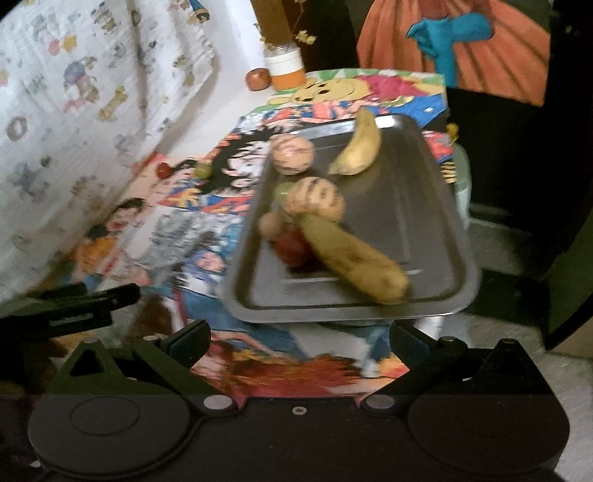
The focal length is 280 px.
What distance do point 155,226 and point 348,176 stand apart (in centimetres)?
25.4

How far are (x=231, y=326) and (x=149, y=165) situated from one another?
403 millimetres

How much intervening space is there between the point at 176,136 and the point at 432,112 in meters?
0.48

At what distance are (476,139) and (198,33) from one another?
86.2 centimetres

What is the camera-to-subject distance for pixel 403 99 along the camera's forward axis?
35.6 centimetres

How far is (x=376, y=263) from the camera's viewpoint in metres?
0.18

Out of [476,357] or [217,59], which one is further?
[217,59]

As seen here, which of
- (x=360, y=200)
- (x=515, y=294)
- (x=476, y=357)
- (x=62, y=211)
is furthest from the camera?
(x=515, y=294)

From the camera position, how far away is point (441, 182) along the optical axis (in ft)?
0.78

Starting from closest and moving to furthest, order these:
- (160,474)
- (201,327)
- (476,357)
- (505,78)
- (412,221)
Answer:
(160,474)
(476,357)
(201,327)
(412,221)
(505,78)

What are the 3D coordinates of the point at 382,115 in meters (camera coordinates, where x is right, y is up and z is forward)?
(0.119, 0.201, 0.349)

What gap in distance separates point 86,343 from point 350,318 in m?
0.16

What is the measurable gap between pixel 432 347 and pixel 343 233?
0.13 metres

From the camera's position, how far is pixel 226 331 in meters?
0.22

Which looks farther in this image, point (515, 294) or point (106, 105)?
point (515, 294)

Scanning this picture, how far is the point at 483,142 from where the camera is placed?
2.345 ft

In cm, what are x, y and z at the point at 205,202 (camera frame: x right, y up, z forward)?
(-12.2, 6.9, 34.1)

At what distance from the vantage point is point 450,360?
0.07 m

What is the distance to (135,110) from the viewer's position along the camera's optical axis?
1.227 ft

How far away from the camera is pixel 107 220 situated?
38.7 centimetres

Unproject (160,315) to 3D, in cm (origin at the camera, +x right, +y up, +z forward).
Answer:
(-13.0, -5.6, 23.1)

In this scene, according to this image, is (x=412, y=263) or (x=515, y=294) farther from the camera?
(x=515, y=294)

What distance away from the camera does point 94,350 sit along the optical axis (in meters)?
0.07
